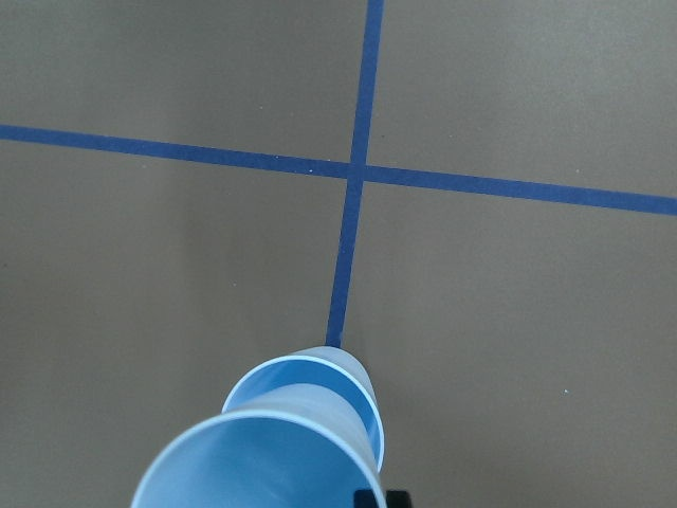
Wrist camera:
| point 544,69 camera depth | 289 mm. |
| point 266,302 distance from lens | 310 mm. |
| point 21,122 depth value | 337 mm. |
